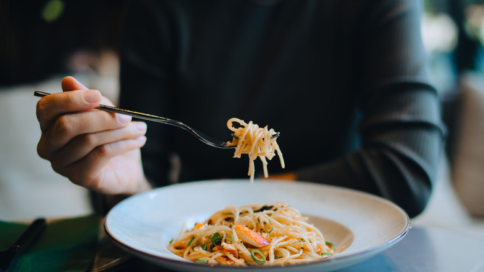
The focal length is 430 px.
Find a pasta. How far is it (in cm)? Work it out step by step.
Pixel: (252, 238)
Edges: (172, 239), (329, 243)
Size in pixels = sqrt((329 - 172)**2 + (243 - 239)**2) = 157 px
Actual size ~ 12.6 cm
Depth = focal length * actual size / size in pixels = 430 * 12.6 / 157 = 34.5 cm
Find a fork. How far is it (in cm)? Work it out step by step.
Pixel: (164, 120)
Edges: (33, 92), (275, 137)
Size in pixels = sqrt((275 - 33)**2 + (137 - 92)**2) = 246 px
Actual size ~ 20.3 cm
Depth = focal length * actual size / size in pixels = 430 * 20.3 / 246 = 35.5 cm
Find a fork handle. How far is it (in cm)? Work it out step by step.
Pixel: (126, 113)
Edges: (33, 92), (185, 126)
Size in pixels = sqrt((185 - 33)**2 + (126 - 92)**2) = 156 px
Actual size ~ 11.3 cm
Depth = focal length * actual size / size in pixels = 430 * 11.3 / 156 = 31.1 cm
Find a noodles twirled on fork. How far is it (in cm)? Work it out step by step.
Pixel: (254, 144)
Edges: (231, 118), (283, 167)
Size in pixels = sqrt((283 - 231)**2 + (167 - 118)**2) = 71 px
Actual size ~ 6.3 cm
Depth = focal length * actual size / size in pixels = 430 * 6.3 / 71 = 38.2 cm
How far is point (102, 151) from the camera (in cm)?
33.3
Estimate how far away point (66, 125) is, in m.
0.31
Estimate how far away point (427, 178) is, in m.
0.46
